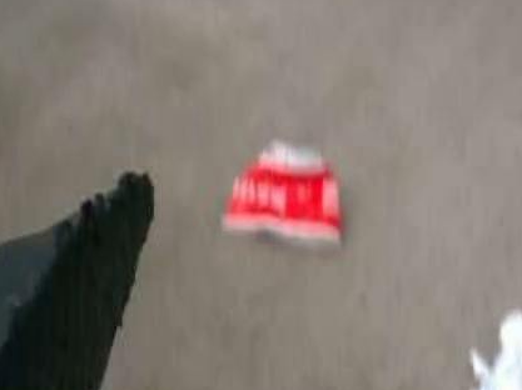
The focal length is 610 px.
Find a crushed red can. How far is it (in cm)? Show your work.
Position in the image: (288, 194)
Edges: (234, 183), (338, 199)
Span in pixels = sqrt((338 - 234)^2 + (199 - 183)^2) = 105 px
Real span ≈ 14.9 cm
Distance from the camera = focal length * real span / span in pixels = 610 * 14.9 / 105 = 86.6 cm
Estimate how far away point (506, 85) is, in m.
1.178
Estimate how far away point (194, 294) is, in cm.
77.7
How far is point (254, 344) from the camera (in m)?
0.737
